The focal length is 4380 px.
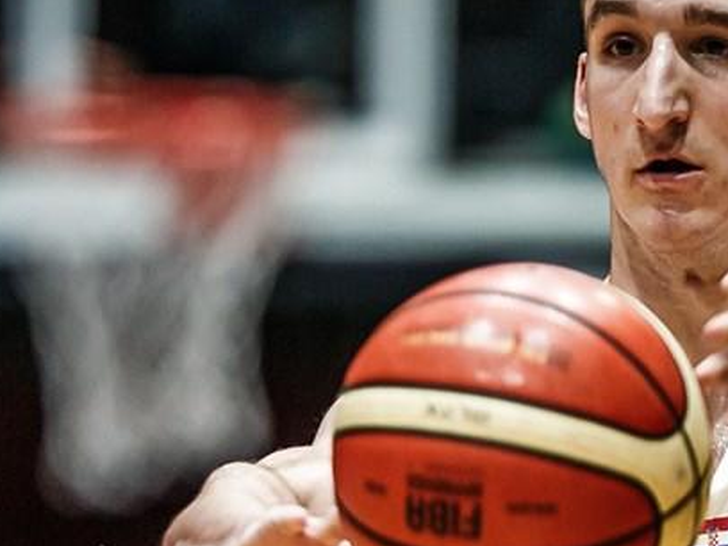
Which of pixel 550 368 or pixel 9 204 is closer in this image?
pixel 550 368

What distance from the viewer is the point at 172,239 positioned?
575 inches

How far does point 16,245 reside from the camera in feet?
48.3

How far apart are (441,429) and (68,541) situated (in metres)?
19.9

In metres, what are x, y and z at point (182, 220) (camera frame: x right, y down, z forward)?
(-0.60, -0.17, 14.59)

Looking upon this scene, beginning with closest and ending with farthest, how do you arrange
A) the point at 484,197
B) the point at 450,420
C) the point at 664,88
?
the point at 450,420, the point at 664,88, the point at 484,197

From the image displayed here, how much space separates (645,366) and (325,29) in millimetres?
9892

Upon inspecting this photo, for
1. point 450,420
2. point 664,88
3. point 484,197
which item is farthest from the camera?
point 484,197

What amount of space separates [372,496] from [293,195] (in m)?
9.32

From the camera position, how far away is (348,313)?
2105cm

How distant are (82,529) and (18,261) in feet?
33.7

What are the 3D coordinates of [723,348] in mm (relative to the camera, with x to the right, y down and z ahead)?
(403, 85, 4903)

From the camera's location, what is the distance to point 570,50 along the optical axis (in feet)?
49.5

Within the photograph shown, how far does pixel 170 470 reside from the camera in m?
20.9

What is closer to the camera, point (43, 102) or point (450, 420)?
point (450, 420)

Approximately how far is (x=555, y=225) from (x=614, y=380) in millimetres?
9211

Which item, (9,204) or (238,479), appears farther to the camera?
(9,204)

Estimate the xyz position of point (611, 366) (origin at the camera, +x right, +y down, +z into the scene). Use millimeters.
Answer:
(297, 113, 5261)

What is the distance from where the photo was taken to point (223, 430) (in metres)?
16.3

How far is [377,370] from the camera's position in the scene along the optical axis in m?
5.40

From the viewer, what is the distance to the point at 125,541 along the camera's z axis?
24392mm

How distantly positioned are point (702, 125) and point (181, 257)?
853cm

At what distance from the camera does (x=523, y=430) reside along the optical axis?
5154 mm
